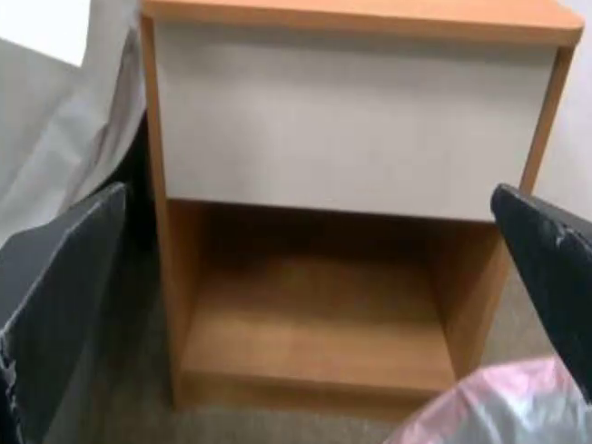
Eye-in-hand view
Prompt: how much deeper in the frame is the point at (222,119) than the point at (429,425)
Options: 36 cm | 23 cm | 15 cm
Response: 15 cm

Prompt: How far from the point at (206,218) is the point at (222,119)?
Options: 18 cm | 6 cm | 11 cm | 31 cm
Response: 31 cm

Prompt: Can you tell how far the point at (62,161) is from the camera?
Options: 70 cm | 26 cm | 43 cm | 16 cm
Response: 26 cm

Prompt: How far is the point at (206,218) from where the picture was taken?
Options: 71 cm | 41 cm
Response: 71 cm

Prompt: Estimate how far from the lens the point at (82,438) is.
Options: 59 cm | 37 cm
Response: 59 cm

